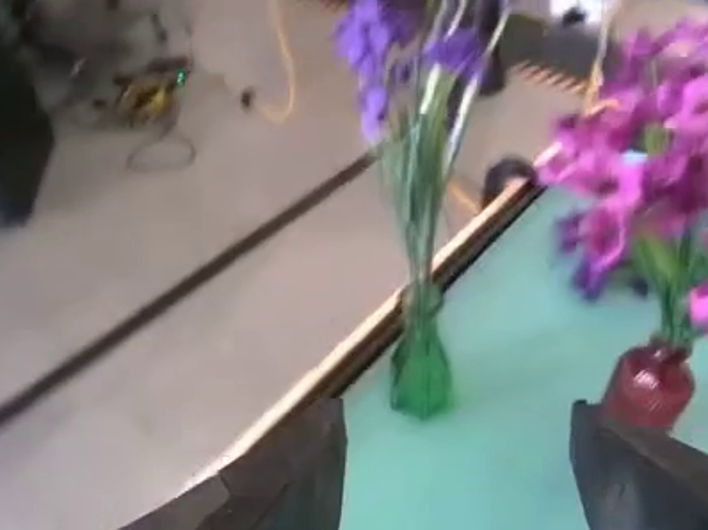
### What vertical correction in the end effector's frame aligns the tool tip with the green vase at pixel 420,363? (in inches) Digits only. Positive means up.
-5.4

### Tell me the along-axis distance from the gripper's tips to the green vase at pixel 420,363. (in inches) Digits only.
13.6

